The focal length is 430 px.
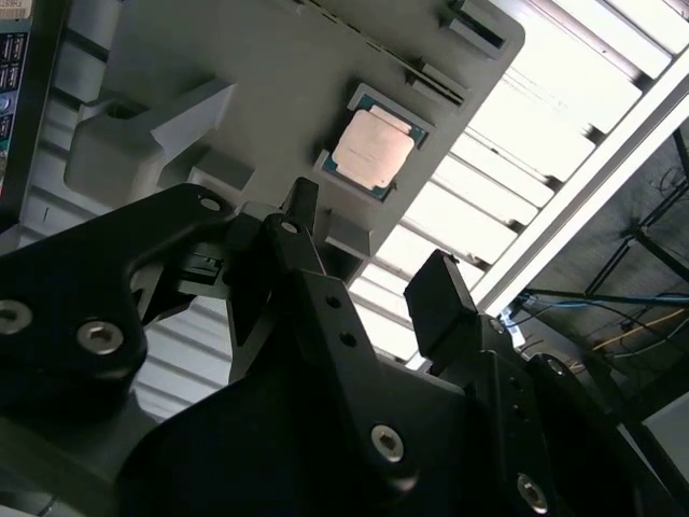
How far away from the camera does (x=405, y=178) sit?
0.296m

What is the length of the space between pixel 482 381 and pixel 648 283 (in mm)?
1535

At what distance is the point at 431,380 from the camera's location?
0.090 meters

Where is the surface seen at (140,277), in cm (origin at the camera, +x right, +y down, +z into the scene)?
(-3.8, 0.4, 8.0)

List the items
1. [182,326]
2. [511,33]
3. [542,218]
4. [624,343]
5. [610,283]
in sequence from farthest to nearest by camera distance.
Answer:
[624,343] → [610,283] → [182,326] → [542,218] → [511,33]

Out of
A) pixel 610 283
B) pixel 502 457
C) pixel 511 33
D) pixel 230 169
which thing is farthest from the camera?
pixel 610 283

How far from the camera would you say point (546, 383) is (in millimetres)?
104

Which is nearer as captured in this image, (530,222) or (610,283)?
(530,222)

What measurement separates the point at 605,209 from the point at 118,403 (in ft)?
4.550

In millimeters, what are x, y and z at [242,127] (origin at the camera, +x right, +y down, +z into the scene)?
(-67, -86, 283)

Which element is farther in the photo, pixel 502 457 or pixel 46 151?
pixel 46 151

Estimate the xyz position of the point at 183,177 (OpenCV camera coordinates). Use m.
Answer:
(-0.113, -0.056, 0.302)

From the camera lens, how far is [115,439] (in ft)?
0.191

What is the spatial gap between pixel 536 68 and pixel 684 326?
5.067 ft

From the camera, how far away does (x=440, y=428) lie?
0.257ft

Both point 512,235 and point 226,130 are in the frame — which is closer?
point 226,130

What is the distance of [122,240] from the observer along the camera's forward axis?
8.1 centimetres

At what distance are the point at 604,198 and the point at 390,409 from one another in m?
0.307

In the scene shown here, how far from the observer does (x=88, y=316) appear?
6.4 cm

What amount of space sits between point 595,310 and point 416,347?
123.6 centimetres

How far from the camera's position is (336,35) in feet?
0.834

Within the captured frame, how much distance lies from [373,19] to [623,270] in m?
1.350

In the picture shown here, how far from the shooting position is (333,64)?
0.262 metres
